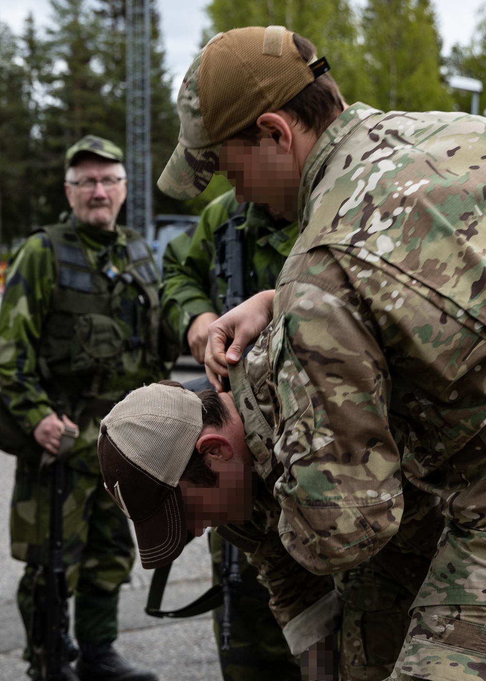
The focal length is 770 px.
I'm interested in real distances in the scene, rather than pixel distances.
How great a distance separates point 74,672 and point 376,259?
258 cm

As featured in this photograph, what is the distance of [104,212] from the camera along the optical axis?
11.8 feet

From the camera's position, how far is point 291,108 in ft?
4.70

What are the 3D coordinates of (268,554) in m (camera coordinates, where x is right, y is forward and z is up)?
(0.06, 1.92, -0.53)

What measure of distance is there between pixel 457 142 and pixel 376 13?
68.5ft

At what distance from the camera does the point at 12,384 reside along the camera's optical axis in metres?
3.22

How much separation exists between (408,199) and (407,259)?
0.33 feet

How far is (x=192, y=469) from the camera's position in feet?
5.45

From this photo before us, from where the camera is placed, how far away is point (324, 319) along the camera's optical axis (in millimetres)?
1207

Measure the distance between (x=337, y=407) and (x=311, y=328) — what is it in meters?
0.13

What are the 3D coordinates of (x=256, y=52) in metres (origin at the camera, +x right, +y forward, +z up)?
(0.02, 1.41, 0.52)

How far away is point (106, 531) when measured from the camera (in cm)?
345

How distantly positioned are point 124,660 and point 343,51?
1605 cm

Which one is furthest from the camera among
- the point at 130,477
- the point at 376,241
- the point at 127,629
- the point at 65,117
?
the point at 65,117

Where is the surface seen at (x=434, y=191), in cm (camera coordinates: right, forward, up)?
(31, 123, 24)

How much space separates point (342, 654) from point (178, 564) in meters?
2.88

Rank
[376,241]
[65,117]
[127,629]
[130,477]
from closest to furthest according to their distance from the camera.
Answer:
[376,241], [130,477], [127,629], [65,117]

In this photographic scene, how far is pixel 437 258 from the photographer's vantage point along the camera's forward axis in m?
1.21

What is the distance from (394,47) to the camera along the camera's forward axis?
762 inches

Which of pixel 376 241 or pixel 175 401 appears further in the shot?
pixel 175 401

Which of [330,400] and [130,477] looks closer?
[330,400]

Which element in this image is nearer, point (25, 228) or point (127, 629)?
point (127, 629)

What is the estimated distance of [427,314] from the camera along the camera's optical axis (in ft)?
3.93
